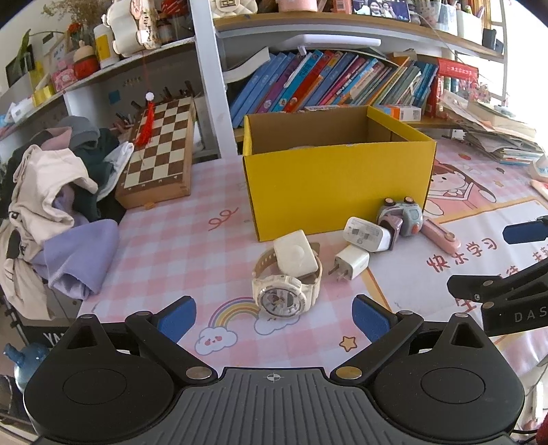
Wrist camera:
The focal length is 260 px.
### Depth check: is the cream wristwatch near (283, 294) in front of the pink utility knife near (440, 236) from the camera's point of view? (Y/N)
Y.

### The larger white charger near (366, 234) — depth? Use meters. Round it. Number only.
0.26

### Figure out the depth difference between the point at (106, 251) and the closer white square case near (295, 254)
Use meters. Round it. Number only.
0.07

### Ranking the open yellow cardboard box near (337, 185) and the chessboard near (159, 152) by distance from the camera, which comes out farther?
chessboard

